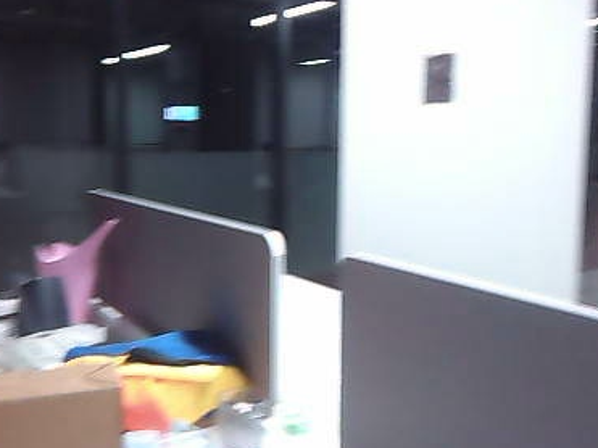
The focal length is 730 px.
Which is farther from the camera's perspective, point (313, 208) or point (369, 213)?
point (313, 208)

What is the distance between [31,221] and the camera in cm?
427.9

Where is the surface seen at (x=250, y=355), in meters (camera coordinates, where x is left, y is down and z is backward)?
(0.083, 0.227, -1.278)

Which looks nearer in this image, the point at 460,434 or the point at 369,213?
the point at 460,434

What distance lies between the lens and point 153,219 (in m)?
1.687

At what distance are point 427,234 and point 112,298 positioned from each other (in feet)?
4.715

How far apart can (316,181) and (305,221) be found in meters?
0.296

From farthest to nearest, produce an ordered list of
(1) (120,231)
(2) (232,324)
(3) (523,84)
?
(3) (523,84)
(1) (120,231)
(2) (232,324)

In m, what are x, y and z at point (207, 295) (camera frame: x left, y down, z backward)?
(0.177, 0.138, -1.434)

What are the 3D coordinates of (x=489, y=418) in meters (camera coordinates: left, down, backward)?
(-0.202, 0.206, -0.772)

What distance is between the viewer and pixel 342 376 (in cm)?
102.8

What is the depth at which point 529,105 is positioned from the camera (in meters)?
2.847

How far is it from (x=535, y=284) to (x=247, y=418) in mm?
2057

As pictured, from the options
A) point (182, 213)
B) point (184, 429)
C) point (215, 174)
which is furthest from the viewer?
point (215, 174)

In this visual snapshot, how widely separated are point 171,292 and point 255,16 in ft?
11.852

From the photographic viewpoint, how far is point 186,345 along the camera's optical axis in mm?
1345

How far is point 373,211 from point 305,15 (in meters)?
2.412

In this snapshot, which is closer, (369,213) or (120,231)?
(120,231)

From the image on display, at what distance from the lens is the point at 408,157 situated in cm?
296.7

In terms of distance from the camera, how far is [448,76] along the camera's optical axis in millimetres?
2894

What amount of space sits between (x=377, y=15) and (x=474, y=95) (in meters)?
0.511

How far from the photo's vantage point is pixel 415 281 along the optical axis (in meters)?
0.870

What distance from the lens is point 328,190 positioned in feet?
16.962
